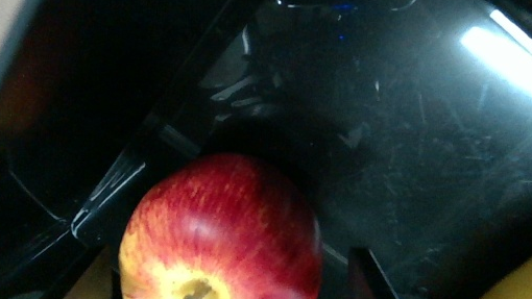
The alignment correction needed for the apple seen at column 220, row 257 in the end effector's frame is 0 mm left and 23 mm up.
The apple seen at column 220, row 257 appears at a camera distance of 123 mm.
